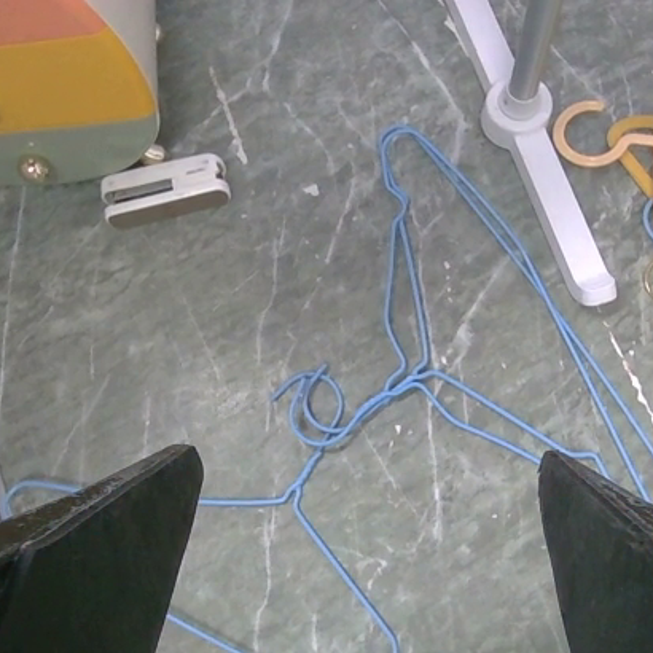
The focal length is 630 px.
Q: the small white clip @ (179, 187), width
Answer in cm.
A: ~4.4 centimeters.
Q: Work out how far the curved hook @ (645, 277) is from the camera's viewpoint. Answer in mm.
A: ~523 millimeters.
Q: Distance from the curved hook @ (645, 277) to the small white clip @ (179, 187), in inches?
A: ~15.7 inches.
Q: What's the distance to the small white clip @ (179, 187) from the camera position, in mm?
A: ~519 millimeters.
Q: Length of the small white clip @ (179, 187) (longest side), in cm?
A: ~10.1 centimeters.
